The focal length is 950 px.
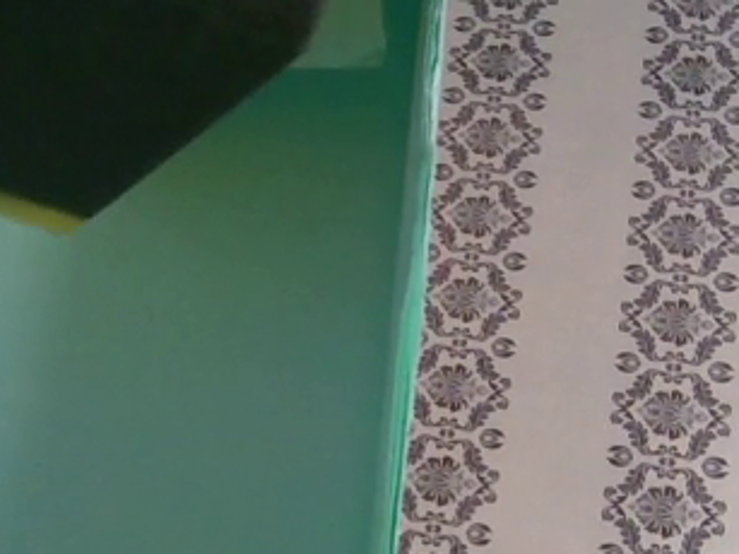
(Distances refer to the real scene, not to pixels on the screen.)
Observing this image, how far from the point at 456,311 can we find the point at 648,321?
0.394 ft

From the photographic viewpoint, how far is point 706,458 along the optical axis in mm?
556

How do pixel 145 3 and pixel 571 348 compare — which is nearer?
pixel 145 3

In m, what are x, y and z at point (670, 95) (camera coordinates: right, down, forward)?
(0.202, -0.120, 0.657)

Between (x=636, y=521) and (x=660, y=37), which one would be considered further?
(x=660, y=37)

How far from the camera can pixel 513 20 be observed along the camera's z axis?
69.5 cm

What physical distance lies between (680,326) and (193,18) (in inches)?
22.39

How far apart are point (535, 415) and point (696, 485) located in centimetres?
10.3

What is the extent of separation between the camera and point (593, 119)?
65.6cm

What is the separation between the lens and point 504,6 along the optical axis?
0.700 meters

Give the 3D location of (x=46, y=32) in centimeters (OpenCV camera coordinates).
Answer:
(-2.2, -1.6, 6.6)

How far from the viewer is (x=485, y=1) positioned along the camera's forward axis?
70.4cm

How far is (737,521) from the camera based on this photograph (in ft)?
1.770

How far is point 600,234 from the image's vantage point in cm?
62.2

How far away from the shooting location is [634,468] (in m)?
0.559

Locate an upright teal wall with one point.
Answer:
[393,283]

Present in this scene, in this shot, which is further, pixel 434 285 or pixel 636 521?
pixel 434 285

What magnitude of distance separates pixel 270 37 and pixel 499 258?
56.7cm
